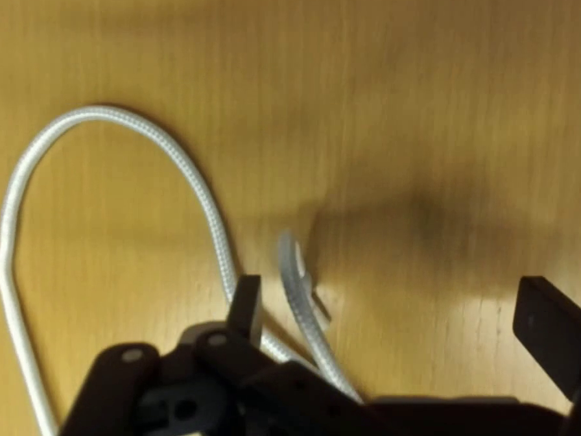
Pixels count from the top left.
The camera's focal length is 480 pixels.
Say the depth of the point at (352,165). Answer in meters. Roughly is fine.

0.19 m

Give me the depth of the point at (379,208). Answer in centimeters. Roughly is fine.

19 cm

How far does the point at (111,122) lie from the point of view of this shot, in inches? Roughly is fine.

8 in

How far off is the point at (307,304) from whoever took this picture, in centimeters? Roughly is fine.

19 cm

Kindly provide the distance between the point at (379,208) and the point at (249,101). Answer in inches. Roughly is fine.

3 in

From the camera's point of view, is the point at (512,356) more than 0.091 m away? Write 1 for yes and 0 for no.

1

